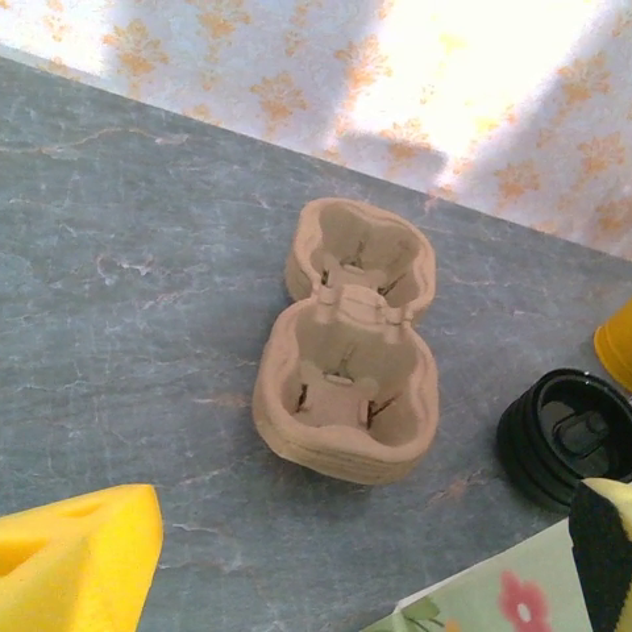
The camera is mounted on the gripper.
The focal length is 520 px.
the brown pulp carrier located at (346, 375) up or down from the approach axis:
down
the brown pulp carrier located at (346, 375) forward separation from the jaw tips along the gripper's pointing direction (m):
0.227
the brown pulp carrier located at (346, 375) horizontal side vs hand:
left
